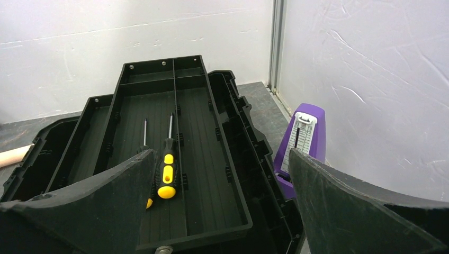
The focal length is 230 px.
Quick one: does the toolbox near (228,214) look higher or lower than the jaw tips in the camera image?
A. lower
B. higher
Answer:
A
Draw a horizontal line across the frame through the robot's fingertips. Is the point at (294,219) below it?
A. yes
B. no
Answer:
A
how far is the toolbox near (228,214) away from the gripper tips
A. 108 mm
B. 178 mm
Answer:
A
